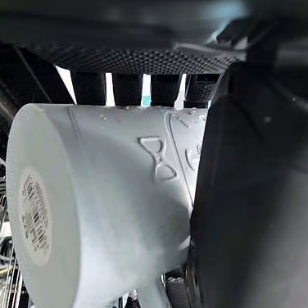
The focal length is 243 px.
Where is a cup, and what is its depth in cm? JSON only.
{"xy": [110, 215], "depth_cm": 6.7}
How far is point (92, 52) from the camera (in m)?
0.07
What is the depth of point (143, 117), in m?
0.09
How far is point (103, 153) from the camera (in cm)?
7.1
